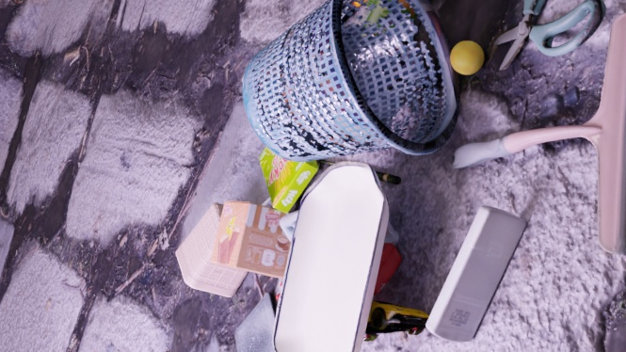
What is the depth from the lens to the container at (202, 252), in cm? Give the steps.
Edges: (201, 217), (231, 296)
Physical span across the view: about 13.1 cm
Span in the image = sqrt((231 - 201)^2 + (296 - 217)^2) = 85 px
Focal length: about 860 px
Depth = focal length * physical span / span in the image = 860 * 13.1 / 85 = 132.5 cm
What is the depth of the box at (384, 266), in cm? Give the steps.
Edges: (287, 213), (390, 280)
Physical span across the view: about 15.6 cm
Span in the image = sqrt((390 - 287)^2 + (280 - 213)^2) = 123 px
Depth = focal length * physical span / span in the image = 860 * 15.6 / 123 = 109.1 cm
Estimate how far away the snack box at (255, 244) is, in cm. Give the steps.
Edges: (216, 232), (289, 249)
Physical span across the view: about 10.8 cm
Span in the image = sqrt((289 - 216)^2 + (249 - 232)^2) = 75 px
Depth = focal length * physical span / span in the image = 860 * 10.8 / 75 = 123.8 cm
